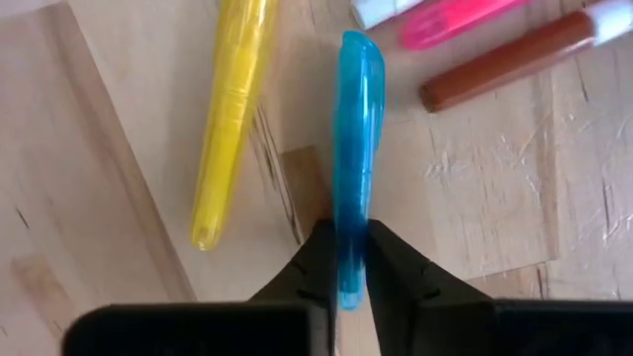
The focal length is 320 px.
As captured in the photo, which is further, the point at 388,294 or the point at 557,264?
the point at 557,264

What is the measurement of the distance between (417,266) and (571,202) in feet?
0.175

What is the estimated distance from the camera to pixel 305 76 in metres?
0.081

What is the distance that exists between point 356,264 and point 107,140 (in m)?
0.073

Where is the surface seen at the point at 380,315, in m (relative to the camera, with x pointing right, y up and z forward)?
(0.015, -0.034, 0.081)

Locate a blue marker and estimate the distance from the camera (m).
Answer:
[353, 148], 0.080 m

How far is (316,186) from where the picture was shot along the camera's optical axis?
0.294ft

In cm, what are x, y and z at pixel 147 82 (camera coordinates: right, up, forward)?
(-4.2, 2.4, 7.8)

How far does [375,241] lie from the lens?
0.084 m

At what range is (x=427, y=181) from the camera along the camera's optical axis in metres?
0.083

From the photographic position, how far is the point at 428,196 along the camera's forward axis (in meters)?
0.084

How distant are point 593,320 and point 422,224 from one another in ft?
0.168

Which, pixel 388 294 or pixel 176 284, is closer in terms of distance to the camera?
pixel 388 294

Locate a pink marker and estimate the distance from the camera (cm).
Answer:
(455,20), 7.0 cm

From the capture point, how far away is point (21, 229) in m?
0.086

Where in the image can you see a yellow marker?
[232, 118]

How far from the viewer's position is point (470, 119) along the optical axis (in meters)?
0.079

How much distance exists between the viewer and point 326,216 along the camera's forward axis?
0.304 ft
